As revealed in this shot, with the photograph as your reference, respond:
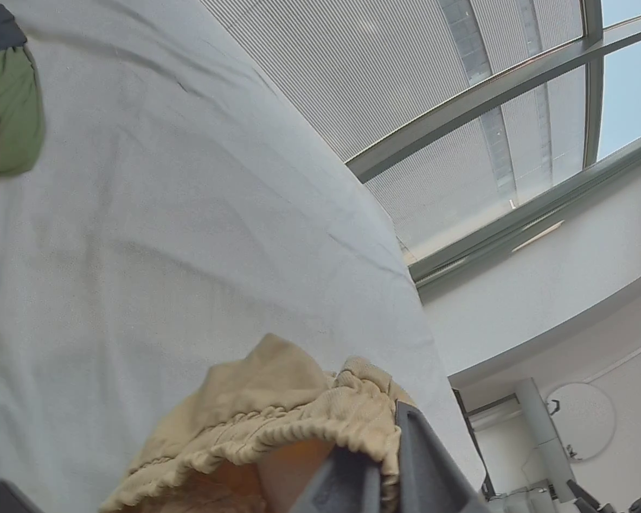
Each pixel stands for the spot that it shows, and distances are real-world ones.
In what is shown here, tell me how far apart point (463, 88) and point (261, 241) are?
1.41 m

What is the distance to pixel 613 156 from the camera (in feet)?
4.39

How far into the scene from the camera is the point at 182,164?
41.1cm

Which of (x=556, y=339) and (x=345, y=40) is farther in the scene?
(x=556, y=339)

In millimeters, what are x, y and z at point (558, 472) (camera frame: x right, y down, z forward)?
(1564, 1548, 1177)

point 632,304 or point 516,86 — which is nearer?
point 516,86

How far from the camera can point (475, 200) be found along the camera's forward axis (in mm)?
1729

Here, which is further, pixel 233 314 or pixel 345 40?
pixel 345 40

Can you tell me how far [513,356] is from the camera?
1.74 m

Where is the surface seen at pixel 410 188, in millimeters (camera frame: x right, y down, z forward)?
(533, -415, 1608)

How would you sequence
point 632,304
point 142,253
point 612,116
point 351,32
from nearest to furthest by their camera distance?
1. point 142,253
2. point 351,32
3. point 612,116
4. point 632,304

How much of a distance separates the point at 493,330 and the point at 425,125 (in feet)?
4.74

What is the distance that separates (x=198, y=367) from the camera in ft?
0.94

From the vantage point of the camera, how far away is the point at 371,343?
0.64m

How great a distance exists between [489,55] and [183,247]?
1.60 m

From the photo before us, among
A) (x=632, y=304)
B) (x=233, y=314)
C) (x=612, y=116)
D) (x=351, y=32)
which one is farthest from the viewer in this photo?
(x=632, y=304)

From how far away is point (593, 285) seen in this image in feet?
4.39

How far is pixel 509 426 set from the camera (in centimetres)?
177.6

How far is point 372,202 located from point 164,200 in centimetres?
124.1

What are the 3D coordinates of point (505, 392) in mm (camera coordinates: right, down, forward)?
(1556, 1210, 1938)

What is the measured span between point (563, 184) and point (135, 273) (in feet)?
7.81

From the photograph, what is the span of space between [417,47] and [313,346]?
1.35 meters

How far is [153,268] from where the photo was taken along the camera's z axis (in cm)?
30.0
